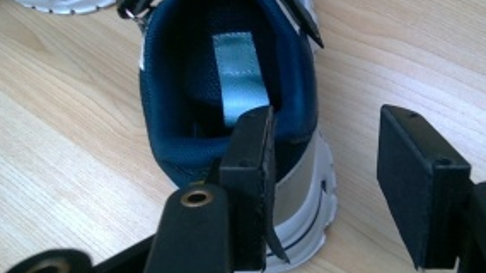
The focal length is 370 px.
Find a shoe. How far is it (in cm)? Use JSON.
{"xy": [229, 28], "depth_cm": 19.1}
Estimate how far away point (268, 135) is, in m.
0.09
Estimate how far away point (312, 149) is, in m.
0.16
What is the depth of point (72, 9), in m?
0.27
